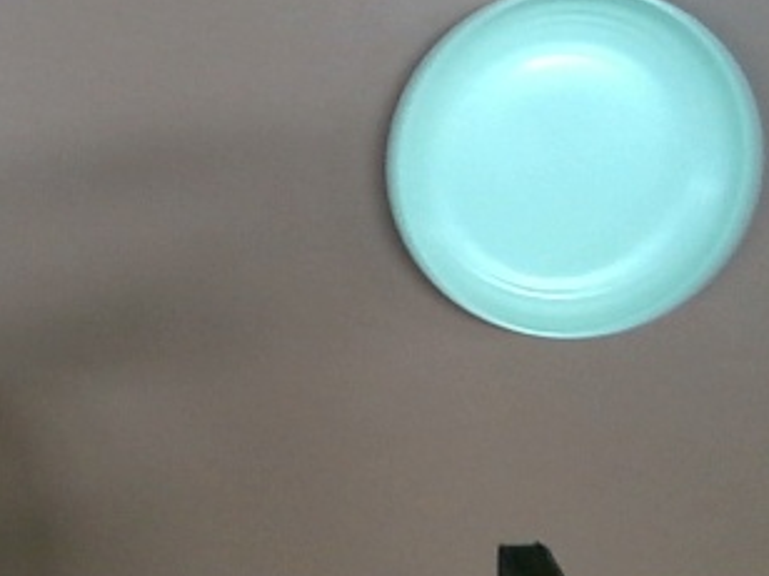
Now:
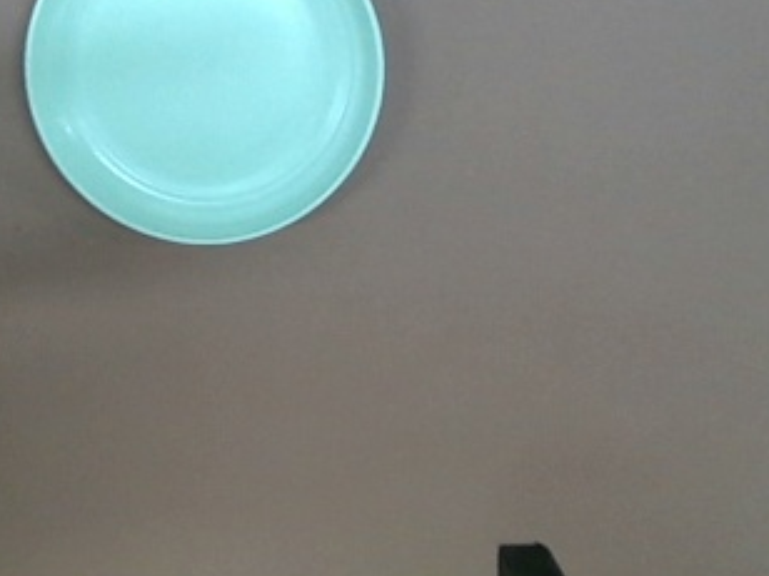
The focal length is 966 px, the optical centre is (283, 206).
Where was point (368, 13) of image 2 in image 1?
[737, 102]
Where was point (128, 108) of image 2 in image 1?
[487, 201]
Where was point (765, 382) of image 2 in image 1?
out of view
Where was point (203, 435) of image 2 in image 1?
[545, 537]
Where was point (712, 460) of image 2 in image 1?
out of view
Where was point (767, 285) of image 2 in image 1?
out of view
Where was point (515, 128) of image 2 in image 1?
out of view
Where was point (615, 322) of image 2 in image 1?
out of view
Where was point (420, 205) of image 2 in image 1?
out of view
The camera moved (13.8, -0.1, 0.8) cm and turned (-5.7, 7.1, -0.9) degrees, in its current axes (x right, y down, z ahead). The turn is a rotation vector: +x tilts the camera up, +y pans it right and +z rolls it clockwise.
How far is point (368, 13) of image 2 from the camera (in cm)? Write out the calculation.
Match in image 1: (737, 102)
Lens distortion: small
With the camera's turn undone = (737, 102) rotated by (5.7, -7.1, 0.9) degrees = (606, 17)
Disparity in x = 606 - 368 = 238 px
Pixels from centre = 606 - 283 = 323 px
Depth = (focal length · move right - pixels from centre · move ahead) / disparity = (966 · 13.8 - 323 · 0.8) / 238 = (13330.8 - 258.4) / 238 = 13072.4 / 238 = 54.9 cm
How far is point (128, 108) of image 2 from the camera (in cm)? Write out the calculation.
Match in image 1: (487, 201)
Lens distortion: small
With the camera's turn undone = (487, 201) rotated by (5.7, -7.1, 0.9) degrees = (366, 108)
Disparity in x = 366 - 128 = 238 px
Pixels from centre = 366 - 283 = 83 px
Depth = (focal length · move right - pixels from centre · move ahead) / disparity = (966 · 13.8 - 83 · 0.8) / 238 = (13330.8 - 66.4) / 238 = 13264.4 / 238 = 55.7 cm
